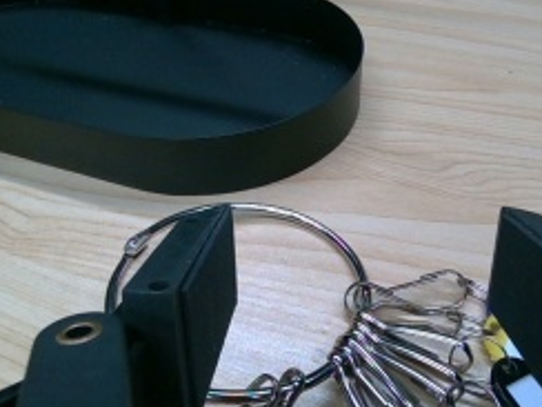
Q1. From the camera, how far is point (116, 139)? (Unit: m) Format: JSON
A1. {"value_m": 0.199}

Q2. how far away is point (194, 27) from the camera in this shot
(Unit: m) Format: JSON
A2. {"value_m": 0.326}

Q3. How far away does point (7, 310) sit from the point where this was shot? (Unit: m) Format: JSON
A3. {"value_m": 0.176}

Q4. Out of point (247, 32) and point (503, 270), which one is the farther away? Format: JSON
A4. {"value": "point (247, 32)"}

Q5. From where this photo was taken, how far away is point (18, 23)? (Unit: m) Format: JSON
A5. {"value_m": 0.346}

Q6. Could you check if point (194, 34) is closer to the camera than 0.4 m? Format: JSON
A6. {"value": true}

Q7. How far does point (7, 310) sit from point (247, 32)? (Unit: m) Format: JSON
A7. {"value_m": 0.216}

